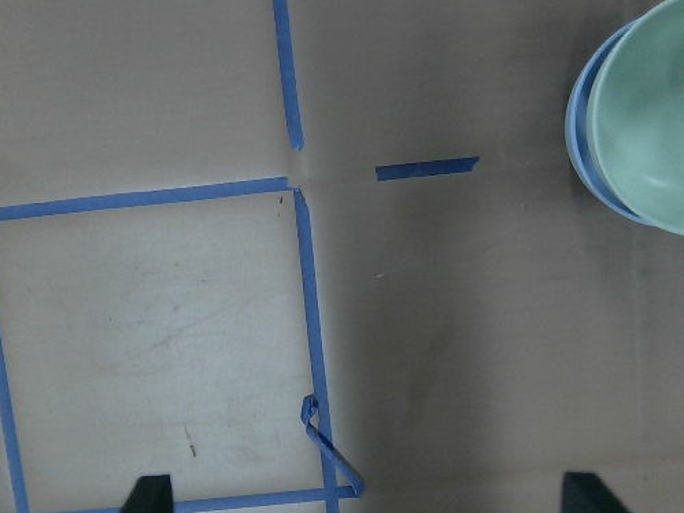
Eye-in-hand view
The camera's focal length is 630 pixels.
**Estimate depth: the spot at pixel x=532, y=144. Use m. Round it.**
About 0.45 m.

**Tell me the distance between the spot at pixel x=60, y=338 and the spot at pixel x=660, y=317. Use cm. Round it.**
About 44 cm.

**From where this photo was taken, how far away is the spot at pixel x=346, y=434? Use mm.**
About 482 mm.

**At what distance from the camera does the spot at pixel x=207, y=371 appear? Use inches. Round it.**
About 19 in.

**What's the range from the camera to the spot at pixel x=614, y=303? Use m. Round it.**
About 0.47 m.

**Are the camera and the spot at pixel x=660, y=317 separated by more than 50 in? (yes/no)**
No.

